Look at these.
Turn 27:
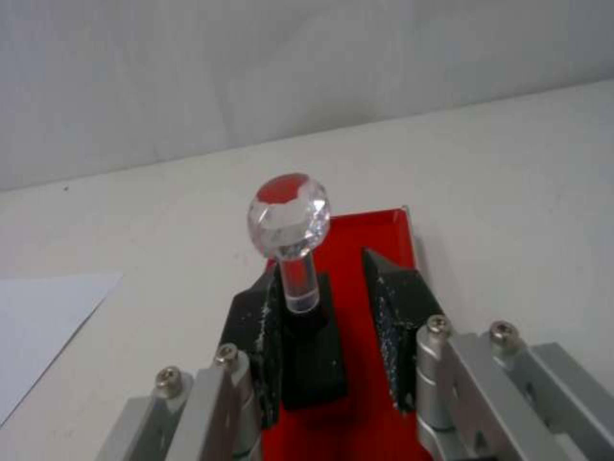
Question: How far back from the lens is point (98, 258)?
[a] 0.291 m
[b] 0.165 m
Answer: [a] 0.291 m

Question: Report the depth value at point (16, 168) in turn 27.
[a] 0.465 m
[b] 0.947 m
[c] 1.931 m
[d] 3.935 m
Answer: [a] 0.465 m

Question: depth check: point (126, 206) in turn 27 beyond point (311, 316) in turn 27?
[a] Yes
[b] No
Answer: [a] Yes

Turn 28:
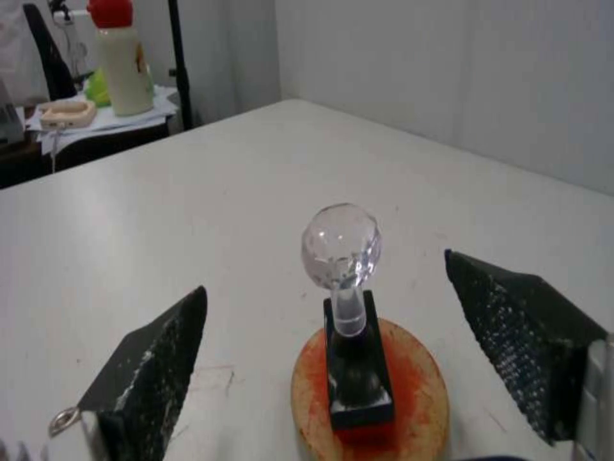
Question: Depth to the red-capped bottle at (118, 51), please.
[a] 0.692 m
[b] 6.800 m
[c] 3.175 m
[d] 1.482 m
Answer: [a] 0.692 m

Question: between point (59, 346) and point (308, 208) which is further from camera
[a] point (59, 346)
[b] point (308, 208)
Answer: [b] point (308, 208)

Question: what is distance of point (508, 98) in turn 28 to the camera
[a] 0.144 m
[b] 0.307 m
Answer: [b] 0.307 m

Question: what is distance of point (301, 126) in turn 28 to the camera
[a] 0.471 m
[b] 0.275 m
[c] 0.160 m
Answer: [a] 0.471 m

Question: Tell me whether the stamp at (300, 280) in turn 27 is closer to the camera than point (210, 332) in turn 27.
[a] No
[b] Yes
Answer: [b] Yes

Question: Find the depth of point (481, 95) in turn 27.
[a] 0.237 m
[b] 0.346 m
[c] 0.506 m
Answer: [b] 0.346 m

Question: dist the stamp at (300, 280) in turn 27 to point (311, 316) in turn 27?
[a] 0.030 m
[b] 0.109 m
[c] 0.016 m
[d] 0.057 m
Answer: [c] 0.016 m

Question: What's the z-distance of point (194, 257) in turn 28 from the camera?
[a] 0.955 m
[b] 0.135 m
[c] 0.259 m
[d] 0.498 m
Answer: [c] 0.259 m

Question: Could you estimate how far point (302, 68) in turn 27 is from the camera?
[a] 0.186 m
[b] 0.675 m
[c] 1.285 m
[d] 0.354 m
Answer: [d] 0.354 m

